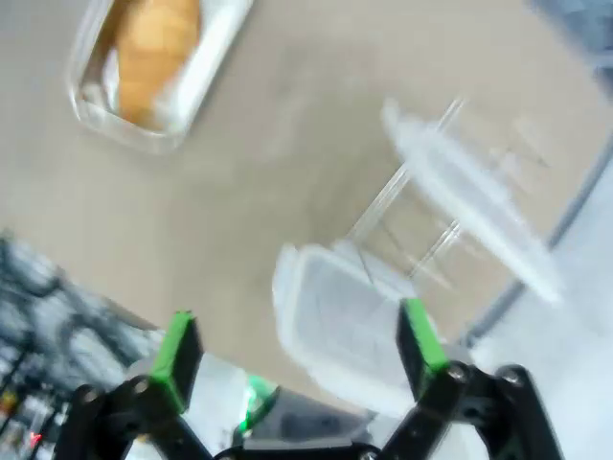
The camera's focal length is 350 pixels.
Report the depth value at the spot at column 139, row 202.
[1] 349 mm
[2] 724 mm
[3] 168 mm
[1]

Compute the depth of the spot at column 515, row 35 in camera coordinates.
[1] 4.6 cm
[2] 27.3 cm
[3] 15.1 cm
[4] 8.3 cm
[2]

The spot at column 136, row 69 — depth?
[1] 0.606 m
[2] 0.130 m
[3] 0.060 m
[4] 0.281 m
[4]

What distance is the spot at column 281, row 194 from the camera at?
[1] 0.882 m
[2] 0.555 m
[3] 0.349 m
[3]

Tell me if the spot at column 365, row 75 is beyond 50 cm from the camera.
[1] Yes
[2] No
[2]

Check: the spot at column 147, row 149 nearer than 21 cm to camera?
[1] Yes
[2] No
[2]

